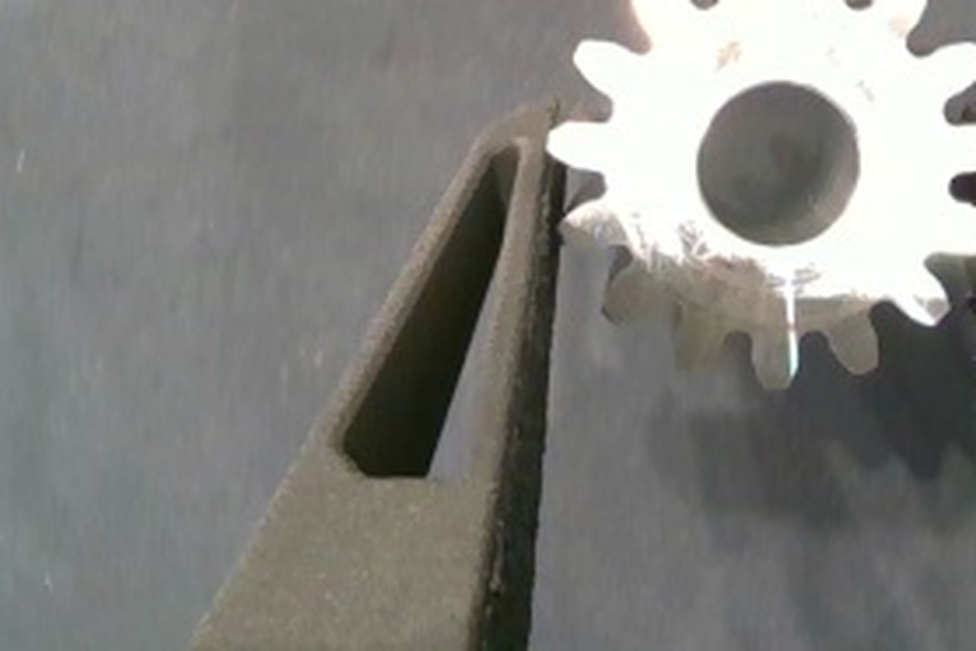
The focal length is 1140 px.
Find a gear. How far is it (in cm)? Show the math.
Location: (767, 71)
Endpoints: (580, 205), (949, 121)
Size in pixels = sqrt((949 - 580)^2 + (205 - 121)^2) = 378 px
True size ≈ 3.4 cm
Depth = focal length * true size / size in pixels = 1140 * 3.4 / 378 = 10.3 cm
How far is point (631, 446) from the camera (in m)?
0.164
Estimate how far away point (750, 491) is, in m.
0.163
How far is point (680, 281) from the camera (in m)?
0.103
